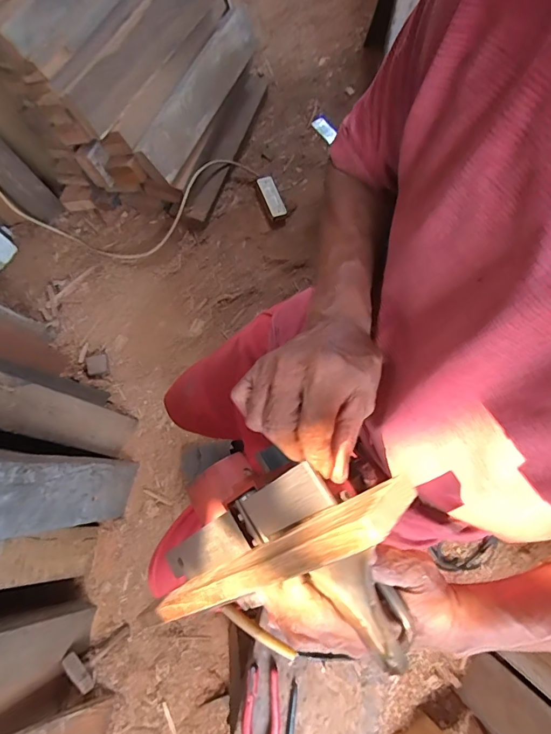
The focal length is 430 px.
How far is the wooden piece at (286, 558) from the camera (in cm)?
32.6
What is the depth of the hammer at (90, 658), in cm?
101.4
